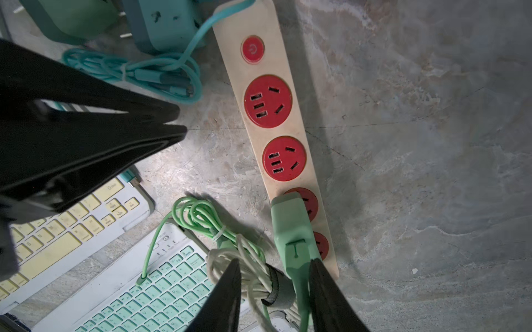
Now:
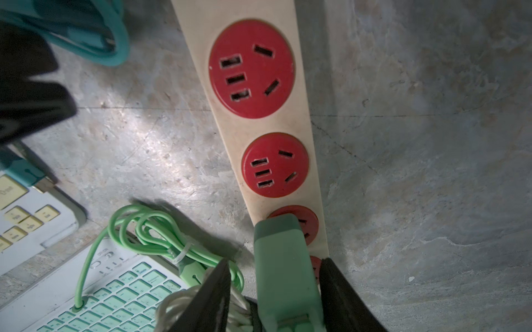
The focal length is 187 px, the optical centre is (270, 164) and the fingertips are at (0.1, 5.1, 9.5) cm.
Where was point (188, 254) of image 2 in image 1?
[224, 233]
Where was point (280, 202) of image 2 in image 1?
[288, 185]
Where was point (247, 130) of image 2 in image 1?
[265, 135]
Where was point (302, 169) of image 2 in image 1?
[302, 160]
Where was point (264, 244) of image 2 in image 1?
[277, 208]
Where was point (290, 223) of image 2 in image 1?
[295, 195]
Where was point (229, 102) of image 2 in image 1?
[255, 119]
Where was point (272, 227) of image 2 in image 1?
[283, 198]
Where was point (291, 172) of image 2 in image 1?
[295, 162]
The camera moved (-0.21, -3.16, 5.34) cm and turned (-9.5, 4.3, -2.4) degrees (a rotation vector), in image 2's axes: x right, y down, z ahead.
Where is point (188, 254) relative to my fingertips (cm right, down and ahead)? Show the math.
Match in image 1: (224, 233)
Lens distortion: small
Without the rotation = (224, 233) rotated by (9.5, -4.3, 2.4) degrees = (209, 198)
Parallax in y = 198 - 254 = -56 px
Pixels from centre = 198 - 164 = 34 px
Depth = (focal length * move down - pixels from centre * move ahead) / parallax = (187 * (-3.16) - 34 * 5.34) / (-56) = (-590.92 - 181.56) / (-56) = -772.48 / (-56) = 13.8 cm
Right of the camera ~ -6.1 cm
Down from the camera ~ 6.3 cm
Offset = (right, down, depth) - fingertips = (-6.1, 6.3, 13.8) - (0.1, 5.1, 9.5) = (-6.2, 1.2, 4.3) cm
If I closed now, would that point be between the fingertips? no
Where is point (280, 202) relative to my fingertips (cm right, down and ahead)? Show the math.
Match in image 1: (288, 185)
Lens distortion: small
Without the rotation = (288, 185) rotated by (9.5, -4.3, 2.4) degrees = (274, 154)
Parallax in y = 154 - 202 = -48 px
Pixels from centre = 154 - 164 = -10 px
Depth = (focal length * move down - pixels from centre * move ahead) / parallax = (187 * (-3.16) - (-10) * 5.34) / (-48) = (-590.92 - (-53.4)) / (-48) = -537.52 / (-48) = 11.2 cm
Right of the camera ~ 0.6 cm
Down from the camera ~ 2.1 cm
Offset = (right, down, depth) - fingertips = (0.6, 2.1, 11.2) - (0.1, 5.1, 9.5) = (0.5, -3.0, 1.7) cm
If I closed now, would that point be between the fingertips? no
